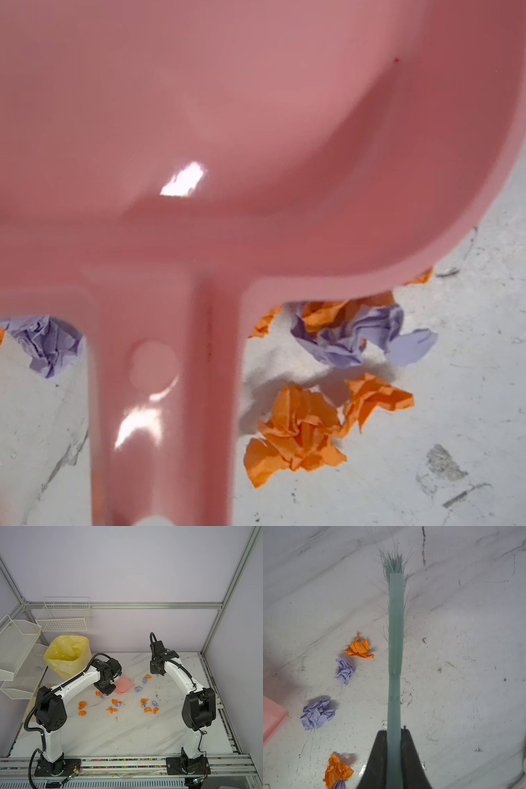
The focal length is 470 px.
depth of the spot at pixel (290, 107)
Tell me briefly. In camera coordinates, the spot at pixel (290, 107) has a depth of 12.1 cm.
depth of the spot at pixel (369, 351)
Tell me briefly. In camera coordinates, the spot at pixel (369, 351) has a depth of 19.6 cm.
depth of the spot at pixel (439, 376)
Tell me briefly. In camera coordinates, the spot at pixel (439, 376) has a depth of 20.1 cm.
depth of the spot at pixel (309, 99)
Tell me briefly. In camera coordinates, the spot at pixel (309, 99) has a depth of 12.2 cm.
